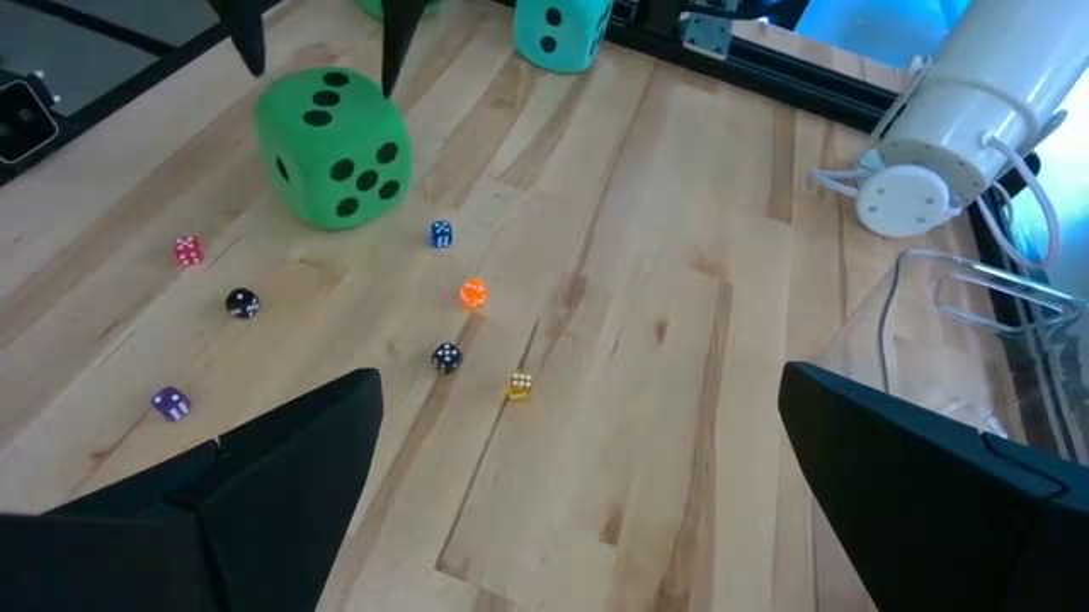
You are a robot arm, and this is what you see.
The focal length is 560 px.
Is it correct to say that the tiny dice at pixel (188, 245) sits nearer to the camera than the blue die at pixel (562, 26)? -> Yes.
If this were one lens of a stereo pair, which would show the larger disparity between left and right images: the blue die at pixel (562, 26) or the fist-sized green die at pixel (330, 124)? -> The fist-sized green die.
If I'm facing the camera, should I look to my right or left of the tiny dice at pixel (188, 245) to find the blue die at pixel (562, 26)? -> Left.
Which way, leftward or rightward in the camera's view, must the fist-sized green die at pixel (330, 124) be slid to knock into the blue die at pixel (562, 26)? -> Rightward.
